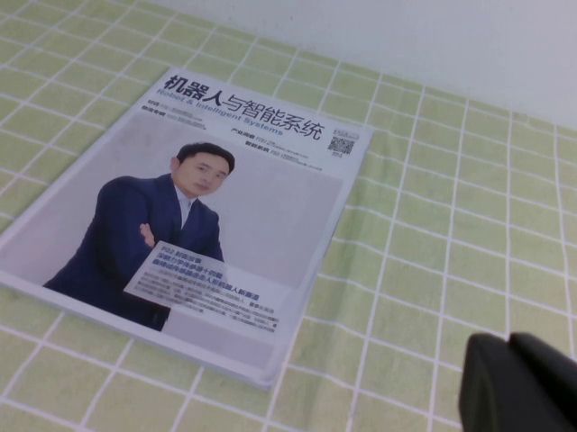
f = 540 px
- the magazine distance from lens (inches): 16.1
